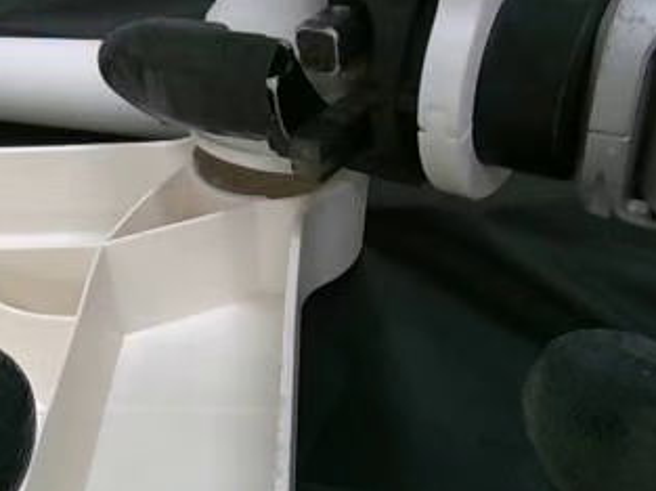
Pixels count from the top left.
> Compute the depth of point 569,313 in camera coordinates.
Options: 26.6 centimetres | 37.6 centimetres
26.6 centimetres
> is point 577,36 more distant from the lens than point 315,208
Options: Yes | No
No
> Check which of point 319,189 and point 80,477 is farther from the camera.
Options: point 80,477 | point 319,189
point 319,189
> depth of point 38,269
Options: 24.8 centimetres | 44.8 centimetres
24.8 centimetres
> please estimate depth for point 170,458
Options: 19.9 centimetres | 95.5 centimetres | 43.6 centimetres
19.9 centimetres
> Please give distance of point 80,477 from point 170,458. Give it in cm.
2.2 centimetres.
